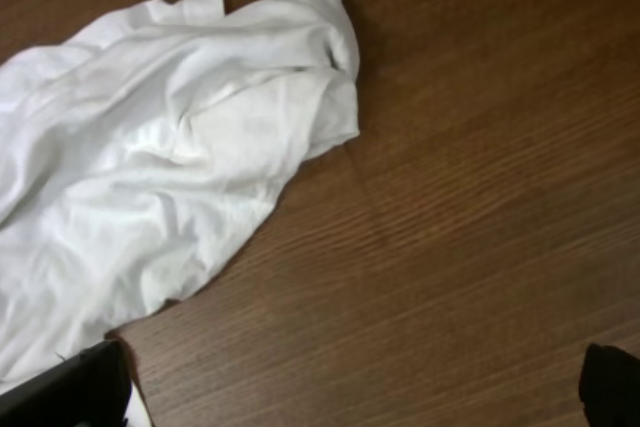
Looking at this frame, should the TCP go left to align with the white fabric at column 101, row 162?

Yes.

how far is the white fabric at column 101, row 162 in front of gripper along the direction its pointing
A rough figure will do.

About 20 centimeters.

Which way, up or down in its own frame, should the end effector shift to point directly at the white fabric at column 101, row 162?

Down.

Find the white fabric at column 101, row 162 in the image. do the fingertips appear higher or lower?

Lower.

